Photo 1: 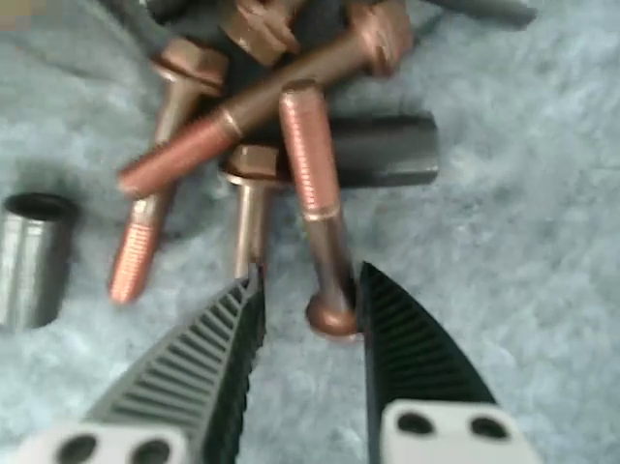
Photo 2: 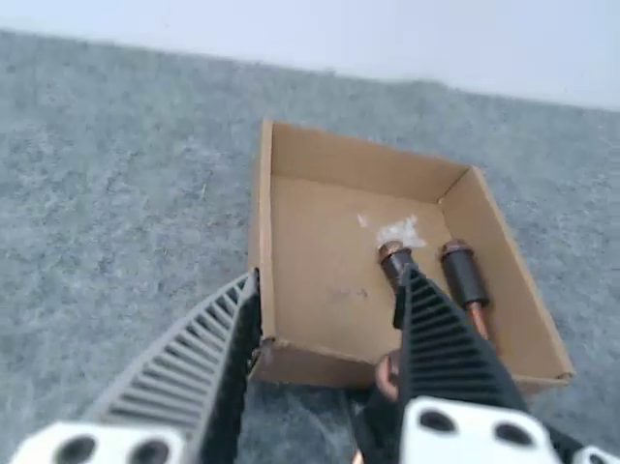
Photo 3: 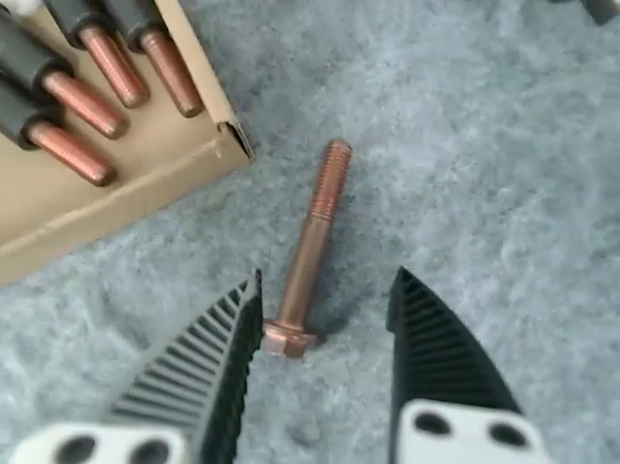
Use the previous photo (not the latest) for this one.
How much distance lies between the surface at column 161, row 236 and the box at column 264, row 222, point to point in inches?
2.4
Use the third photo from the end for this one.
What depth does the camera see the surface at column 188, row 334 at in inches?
3.8
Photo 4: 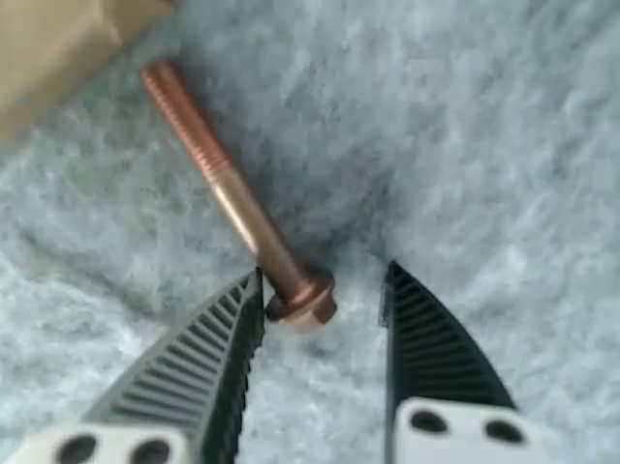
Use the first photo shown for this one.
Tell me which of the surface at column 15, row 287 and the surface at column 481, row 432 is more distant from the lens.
surface at column 15, row 287
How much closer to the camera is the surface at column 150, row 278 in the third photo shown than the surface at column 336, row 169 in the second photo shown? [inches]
4.1
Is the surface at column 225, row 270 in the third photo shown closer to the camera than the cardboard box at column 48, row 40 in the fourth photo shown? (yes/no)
No.
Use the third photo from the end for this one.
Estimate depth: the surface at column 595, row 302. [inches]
10.2
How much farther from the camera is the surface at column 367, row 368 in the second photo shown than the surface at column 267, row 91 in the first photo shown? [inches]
3.1
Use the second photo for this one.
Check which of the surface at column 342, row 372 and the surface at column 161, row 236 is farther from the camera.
surface at column 161, row 236
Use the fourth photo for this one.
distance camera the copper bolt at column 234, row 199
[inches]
4.2
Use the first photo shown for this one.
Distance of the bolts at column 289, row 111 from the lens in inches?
3.5
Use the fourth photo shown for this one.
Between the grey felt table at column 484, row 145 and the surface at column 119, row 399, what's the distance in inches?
3.9
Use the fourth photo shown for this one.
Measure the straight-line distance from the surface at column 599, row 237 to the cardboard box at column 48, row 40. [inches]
5.6
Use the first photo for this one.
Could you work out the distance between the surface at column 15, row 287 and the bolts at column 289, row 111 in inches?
3.5
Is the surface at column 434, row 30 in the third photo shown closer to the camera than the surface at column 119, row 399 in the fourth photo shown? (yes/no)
No.
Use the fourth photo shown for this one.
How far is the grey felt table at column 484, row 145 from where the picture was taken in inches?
4.3
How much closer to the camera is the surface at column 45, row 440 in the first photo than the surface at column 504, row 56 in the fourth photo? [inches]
1.3
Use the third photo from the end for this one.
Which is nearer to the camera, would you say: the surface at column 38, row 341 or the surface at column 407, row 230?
surface at column 38, row 341
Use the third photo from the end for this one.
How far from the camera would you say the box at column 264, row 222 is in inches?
7.6
